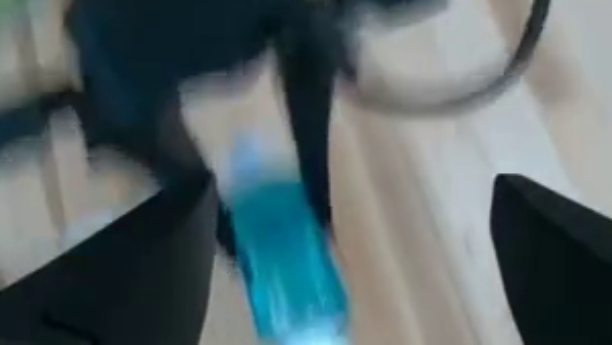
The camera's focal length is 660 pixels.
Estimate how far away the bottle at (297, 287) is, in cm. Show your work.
Real span ≈ 3.4 cm
Endpoints: (250, 302), (340, 275)
Span in pixels = √((340 − 250)² + (302 − 275)²) = 94 px
Depth = focal length × real span ÷ span in pixels = 660 × 3.4 ÷ 94 = 23.9 cm
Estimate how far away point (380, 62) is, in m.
0.498
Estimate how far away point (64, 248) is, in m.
0.484
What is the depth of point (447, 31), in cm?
49.9
